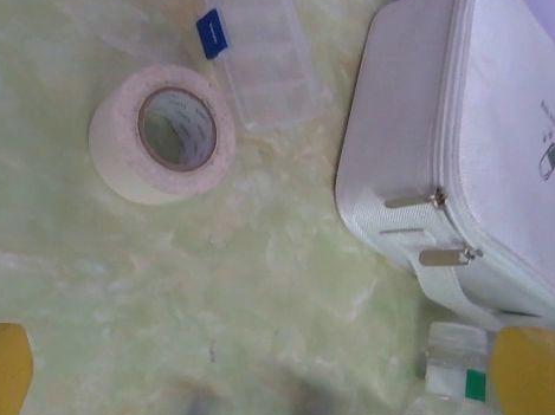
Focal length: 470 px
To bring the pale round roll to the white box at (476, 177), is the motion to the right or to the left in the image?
right
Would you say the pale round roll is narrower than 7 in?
yep
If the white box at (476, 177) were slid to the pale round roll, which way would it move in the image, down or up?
up
